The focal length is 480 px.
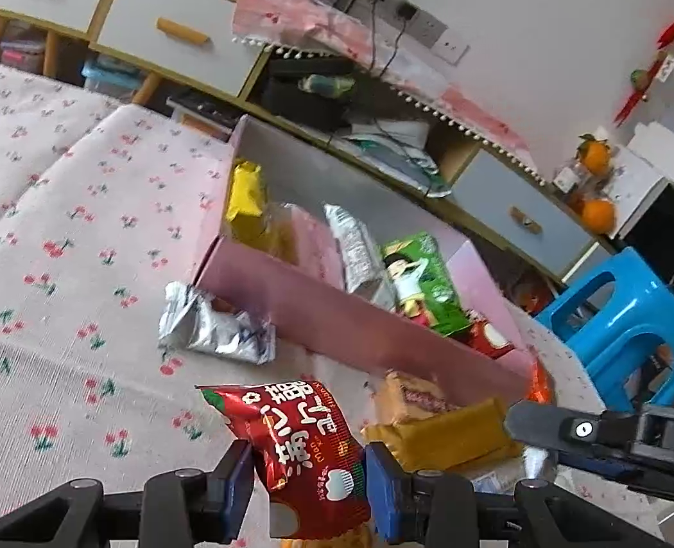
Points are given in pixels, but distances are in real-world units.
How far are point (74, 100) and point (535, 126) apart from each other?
1.310 m

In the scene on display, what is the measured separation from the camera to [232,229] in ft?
0.740

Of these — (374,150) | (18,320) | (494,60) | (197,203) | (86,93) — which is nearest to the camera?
(18,320)

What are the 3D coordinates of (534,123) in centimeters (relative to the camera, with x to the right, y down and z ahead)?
(59.6, -46.9, 131.8)

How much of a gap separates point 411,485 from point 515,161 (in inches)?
44.83

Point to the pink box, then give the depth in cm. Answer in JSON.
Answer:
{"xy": [344, 309], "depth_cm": 25.2}

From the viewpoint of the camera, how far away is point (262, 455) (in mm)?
132

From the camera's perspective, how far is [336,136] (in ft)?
3.476

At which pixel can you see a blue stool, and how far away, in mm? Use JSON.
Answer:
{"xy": [627, 322], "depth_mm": 903}

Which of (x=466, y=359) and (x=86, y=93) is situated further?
(x=86, y=93)

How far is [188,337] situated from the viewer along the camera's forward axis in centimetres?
21.6

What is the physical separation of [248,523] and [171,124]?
1.144ft

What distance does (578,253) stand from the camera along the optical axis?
49.83 inches

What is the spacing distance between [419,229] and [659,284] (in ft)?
2.476

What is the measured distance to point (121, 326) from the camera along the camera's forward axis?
0.666 ft

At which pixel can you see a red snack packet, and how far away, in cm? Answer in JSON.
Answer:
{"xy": [306, 451], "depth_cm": 13.4}

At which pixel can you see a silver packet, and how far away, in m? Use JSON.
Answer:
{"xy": [215, 326], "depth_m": 0.218}

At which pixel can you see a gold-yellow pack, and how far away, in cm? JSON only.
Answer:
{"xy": [440, 426], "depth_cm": 23.7}

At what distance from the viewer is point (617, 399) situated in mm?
1160

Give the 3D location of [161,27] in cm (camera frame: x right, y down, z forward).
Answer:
(-35.6, -53.4, 87.1)

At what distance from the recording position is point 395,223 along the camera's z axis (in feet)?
1.451

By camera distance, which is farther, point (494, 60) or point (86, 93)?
point (494, 60)
